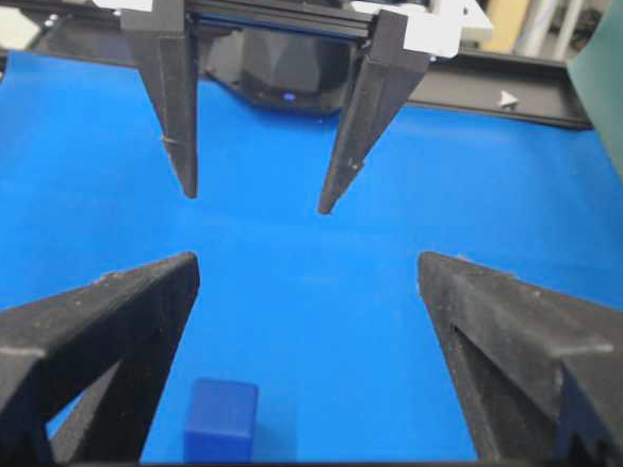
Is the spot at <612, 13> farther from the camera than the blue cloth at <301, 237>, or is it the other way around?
the spot at <612, 13>
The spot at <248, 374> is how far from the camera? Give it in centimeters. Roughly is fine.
48cm
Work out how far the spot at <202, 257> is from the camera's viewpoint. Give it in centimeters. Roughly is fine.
56cm
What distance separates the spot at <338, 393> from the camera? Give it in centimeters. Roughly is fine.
47cm
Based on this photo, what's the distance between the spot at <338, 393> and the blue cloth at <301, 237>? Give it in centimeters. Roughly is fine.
16cm
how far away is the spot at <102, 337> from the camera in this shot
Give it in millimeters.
104mm
